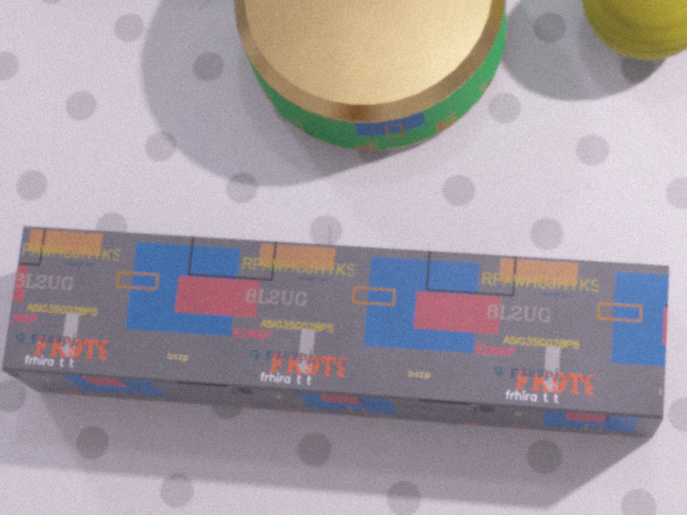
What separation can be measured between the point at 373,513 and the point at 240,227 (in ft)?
0.333

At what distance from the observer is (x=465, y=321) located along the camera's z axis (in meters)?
0.442

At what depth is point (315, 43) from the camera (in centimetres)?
47.2

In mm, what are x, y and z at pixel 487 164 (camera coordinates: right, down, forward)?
(46, -30, 493)

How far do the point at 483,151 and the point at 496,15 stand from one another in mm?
46

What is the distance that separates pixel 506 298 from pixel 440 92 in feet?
0.225

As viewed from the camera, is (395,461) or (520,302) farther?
(395,461)

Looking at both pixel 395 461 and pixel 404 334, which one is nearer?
pixel 404 334

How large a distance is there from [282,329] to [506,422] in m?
0.073

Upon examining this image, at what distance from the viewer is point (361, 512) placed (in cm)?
46.8

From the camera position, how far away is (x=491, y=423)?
465mm

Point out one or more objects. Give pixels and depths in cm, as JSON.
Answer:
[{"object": "box", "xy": [342, 330], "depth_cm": 44.5}]

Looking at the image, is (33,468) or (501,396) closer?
(501,396)

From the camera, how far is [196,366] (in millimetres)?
447

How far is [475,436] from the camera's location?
0.470 metres

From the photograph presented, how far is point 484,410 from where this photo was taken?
1.454ft

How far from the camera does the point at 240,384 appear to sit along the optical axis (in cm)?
44.4

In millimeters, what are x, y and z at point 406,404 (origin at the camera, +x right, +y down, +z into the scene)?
(18, 43, 446)
